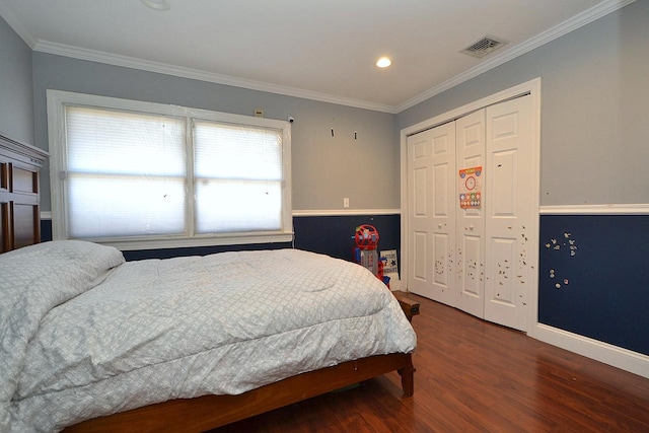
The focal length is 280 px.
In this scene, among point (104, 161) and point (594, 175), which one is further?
point (104, 161)

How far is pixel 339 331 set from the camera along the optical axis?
4.66ft

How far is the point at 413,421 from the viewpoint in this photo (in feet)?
4.84

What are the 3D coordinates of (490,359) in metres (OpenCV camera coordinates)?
(1.22, 1.05, 2.08)

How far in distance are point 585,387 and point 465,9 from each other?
2.59m

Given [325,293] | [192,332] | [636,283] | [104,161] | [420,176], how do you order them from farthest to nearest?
[420,176]
[104,161]
[636,283]
[325,293]
[192,332]

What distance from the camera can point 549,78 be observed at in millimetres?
2297

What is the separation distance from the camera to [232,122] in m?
2.98

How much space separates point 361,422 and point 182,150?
2.71 m

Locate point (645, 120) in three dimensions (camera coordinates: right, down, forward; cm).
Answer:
(207, -62, 182)

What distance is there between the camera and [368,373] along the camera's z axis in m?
1.57

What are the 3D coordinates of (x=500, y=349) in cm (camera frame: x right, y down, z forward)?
(139, 105, 223)

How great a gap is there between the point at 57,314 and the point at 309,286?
1.01 meters

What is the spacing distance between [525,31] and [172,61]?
3053mm

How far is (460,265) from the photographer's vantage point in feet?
10.2

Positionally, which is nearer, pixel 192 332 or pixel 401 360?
pixel 192 332

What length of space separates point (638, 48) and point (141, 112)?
3.84 metres

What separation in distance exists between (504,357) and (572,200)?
130cm

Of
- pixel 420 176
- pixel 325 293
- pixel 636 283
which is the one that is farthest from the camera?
pixel 420 176

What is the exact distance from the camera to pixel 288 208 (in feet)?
10.6

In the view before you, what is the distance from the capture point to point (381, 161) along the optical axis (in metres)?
3.84

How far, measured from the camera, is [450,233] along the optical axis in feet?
10.5

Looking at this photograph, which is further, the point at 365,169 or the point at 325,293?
the point at 365,169
